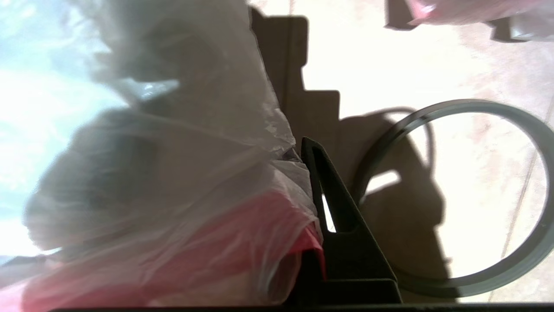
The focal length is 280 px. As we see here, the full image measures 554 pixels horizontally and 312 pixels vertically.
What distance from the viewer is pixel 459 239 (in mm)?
358

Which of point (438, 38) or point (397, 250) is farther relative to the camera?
point (397, 250)

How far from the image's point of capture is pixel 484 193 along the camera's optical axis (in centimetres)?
34.2

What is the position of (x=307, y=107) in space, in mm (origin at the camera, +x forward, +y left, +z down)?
(325, -35, -56)

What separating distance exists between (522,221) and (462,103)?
7.00 inches

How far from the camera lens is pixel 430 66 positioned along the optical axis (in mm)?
308

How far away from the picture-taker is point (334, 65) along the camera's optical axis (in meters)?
0.31

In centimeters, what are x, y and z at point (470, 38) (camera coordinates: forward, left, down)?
(29.9, -20.9, -12.7)

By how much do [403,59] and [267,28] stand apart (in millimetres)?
154

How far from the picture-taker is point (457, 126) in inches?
12.72

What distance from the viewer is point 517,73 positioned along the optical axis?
0.31 m

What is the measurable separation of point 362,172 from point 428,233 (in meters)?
0.12

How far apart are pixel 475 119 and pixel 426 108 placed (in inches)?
2.37

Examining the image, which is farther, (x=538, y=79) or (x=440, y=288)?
(x=440, y=288)

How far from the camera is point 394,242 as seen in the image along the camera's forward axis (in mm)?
362

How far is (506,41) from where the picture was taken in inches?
11.75

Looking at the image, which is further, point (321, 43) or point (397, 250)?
point (397, 250)
